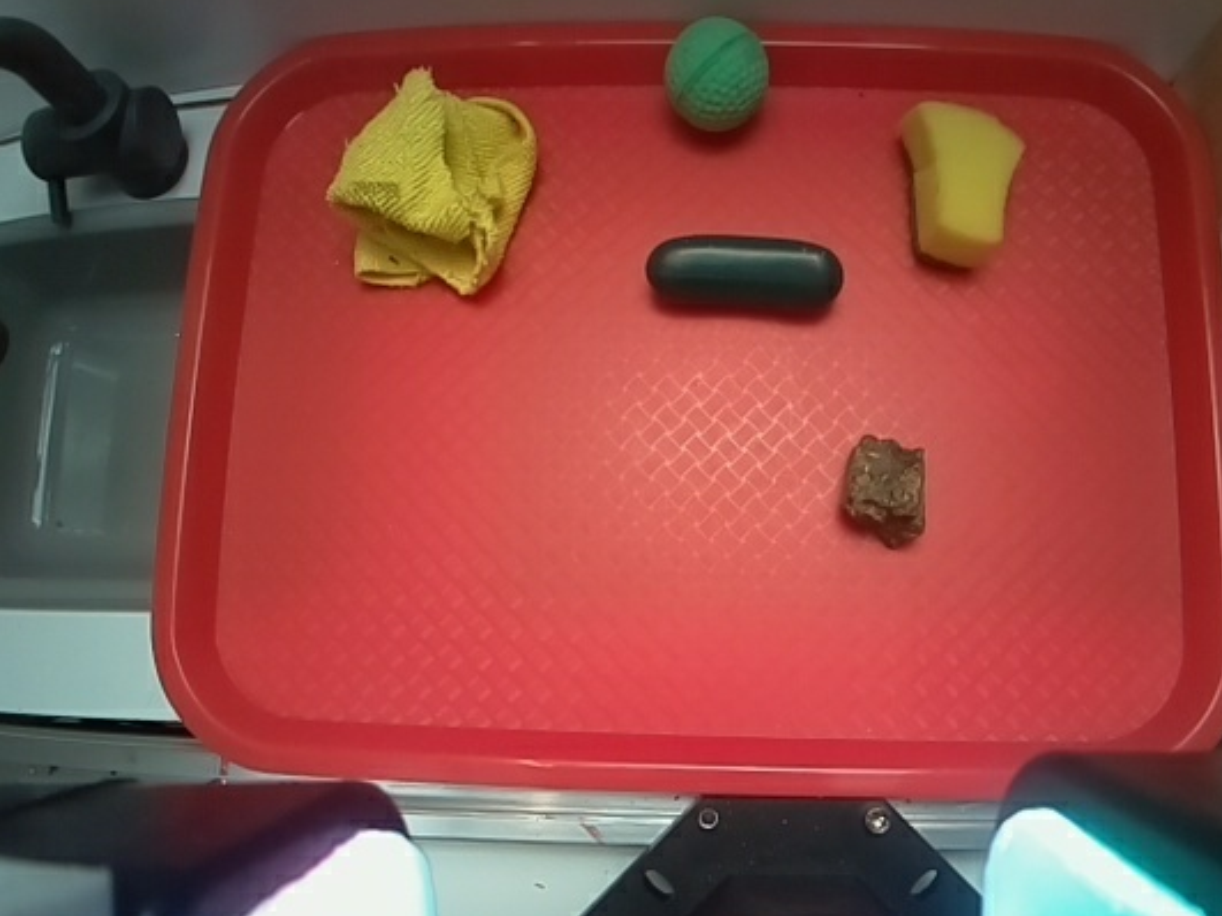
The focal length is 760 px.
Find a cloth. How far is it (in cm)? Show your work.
Location: (438, 185)
Endpoints: (391, 286), (465, 100)
Size in the image = √((465 - 391)² + (286 - 100)²) = 200 px
Actual size ≈ 7.7 cm
Depth = focal length × actual size / size in the image = 760 × 7.7 / 200 = 29.3 cm
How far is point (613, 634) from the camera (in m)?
0.289
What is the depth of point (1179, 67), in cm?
29.7
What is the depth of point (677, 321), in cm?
30.1
